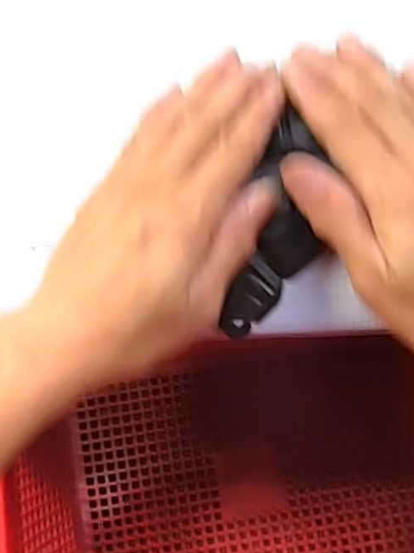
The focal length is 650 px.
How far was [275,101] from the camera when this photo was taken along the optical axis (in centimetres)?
28.1

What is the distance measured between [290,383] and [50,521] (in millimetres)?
184

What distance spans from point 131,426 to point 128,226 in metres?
0.24

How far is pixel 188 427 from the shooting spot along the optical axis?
464 mm

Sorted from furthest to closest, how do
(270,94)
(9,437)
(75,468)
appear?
(75,468) > (270,94) > (9,437)

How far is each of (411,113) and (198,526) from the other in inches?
12.50

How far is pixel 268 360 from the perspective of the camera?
0.46 metres

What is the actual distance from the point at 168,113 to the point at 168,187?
1.61 inches

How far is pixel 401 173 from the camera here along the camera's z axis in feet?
0.82

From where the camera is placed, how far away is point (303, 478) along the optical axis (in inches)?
18.07

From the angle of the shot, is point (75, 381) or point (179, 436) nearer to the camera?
point (75, 381)

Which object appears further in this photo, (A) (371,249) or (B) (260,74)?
(B) (260,74)

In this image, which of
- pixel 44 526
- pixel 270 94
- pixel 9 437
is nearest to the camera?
pixel 9 437

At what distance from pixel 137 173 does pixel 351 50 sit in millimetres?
111

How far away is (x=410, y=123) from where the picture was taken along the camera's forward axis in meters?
0.27

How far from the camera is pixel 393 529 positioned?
0.45 m

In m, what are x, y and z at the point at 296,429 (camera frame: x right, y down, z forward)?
(0.064, 0.110, 0.463)

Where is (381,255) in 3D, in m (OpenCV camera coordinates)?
(0.067, -0.008, 0.247)

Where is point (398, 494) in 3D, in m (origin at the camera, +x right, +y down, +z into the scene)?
(0.135, 0.154, 0.455)

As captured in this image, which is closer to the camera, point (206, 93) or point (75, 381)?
point (75, 381)

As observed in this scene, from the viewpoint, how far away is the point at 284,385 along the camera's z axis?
463mm

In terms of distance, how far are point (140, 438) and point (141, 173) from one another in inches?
9.84

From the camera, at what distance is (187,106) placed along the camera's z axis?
280 mm
